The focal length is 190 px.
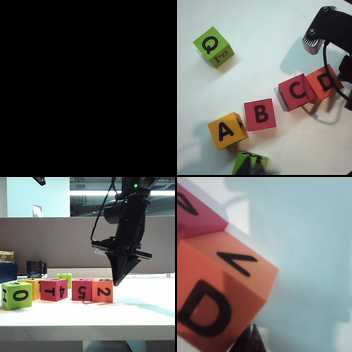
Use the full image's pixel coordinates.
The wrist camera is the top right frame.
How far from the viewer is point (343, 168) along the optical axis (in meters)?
0.350

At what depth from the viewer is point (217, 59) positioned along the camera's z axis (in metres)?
0.387

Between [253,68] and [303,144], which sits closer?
[303,144]

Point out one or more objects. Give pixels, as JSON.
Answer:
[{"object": "lime cube", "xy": [243, 159]}]

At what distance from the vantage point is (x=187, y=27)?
44.2 cm

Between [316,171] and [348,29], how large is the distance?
0.842 feet

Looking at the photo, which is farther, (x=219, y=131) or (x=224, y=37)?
(x=224, y=37)

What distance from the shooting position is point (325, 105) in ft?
1.240

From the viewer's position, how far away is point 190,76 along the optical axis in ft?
1.360

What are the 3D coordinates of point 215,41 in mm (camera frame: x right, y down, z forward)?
(-95, -90, 373)

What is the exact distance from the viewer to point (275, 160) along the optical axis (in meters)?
0.362

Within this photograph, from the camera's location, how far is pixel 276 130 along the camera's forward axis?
1.230 feet

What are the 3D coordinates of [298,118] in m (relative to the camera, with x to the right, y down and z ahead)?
(0.068, 0.062, 0.377)

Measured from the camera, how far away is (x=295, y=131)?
0.372 metres

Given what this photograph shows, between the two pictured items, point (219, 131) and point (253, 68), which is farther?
point (253, 68)

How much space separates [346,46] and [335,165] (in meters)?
0.229

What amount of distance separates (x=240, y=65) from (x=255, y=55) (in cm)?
4.0

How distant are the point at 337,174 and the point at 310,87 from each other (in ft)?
0.559
